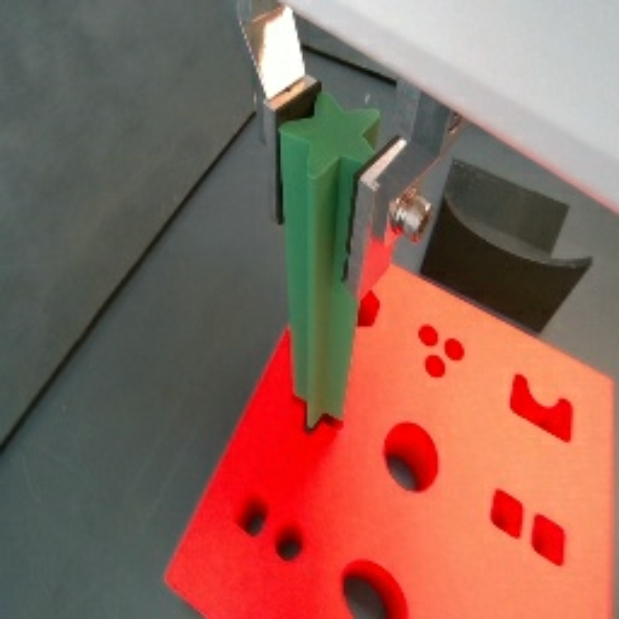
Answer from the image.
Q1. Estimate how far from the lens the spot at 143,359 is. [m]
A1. 0.323 metres.

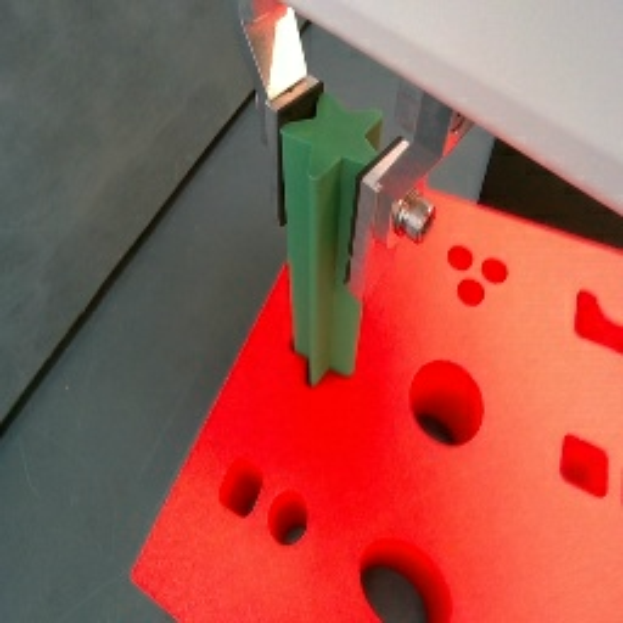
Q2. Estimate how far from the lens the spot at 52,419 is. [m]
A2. 0.258 metres.

